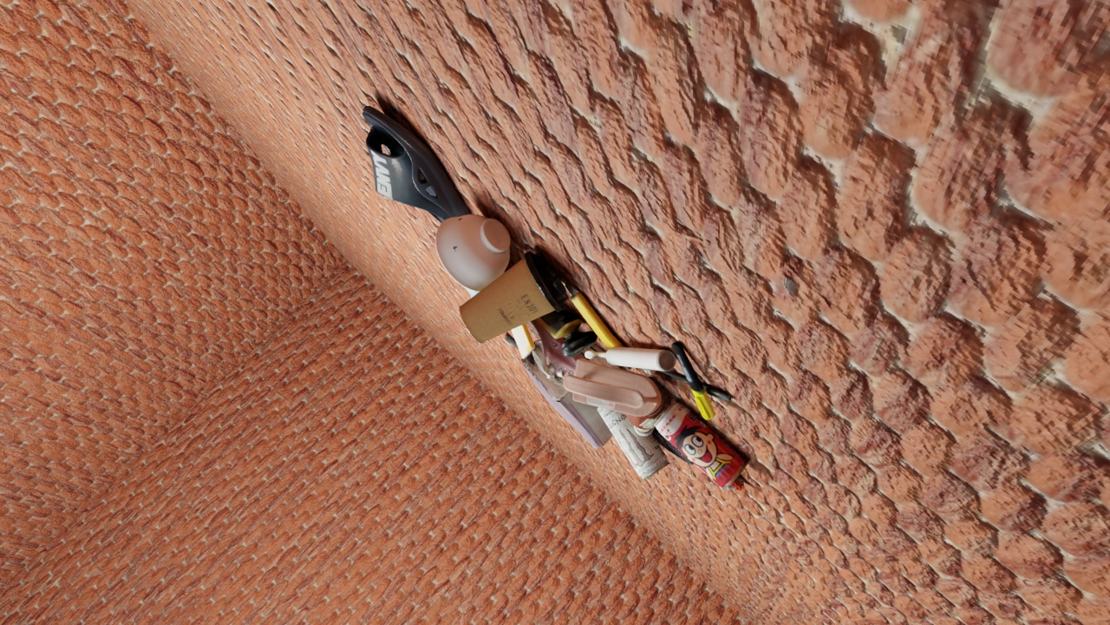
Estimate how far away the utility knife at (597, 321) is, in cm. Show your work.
Edge pixels: (567, 287), (615, 348)
Physical span across the view ≈ 10.9 cm
Span in pixels = √((615 − 567)² + (348 − 287)²) = 78 px
Focal length ≈ 800 px
Depth = focal length × physical span / span in pixels = 800 × 10.9 / 78 = 111.8 cm
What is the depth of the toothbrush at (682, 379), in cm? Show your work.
Edge pixels: (663, 372), (731, 401)
Physical span across the view ≈ 9.4 cm
Span in pixels = √((731 − 663)² + (401 − 372)²) = 74 px
Depth = focal length × physical span / span in pixels = 800 × 9.4 / 74 = 101.6 cm
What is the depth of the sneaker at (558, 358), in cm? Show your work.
Edge pixels: (537, 319), (587, 360)
Physical span across the view ≈ 10.5 cm
Span in pixels = √((587 − 537)² + (360 − 319)²) = 65 px
Depth = focal length × physical span / span in pixels = 800 × 10.5 / 65 = 129.2 cm
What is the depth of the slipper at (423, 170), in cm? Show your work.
Edge pixels: (364, 107), (470, 213)
Physical span across the view ≈ 21.9 cm
Span in pixels = √((470 − 364)² + (213 − 107)²) = 150 px
Depth = focal length × physical span / span in pixels = 800 × 21.9 / 150 = 116.8 cm
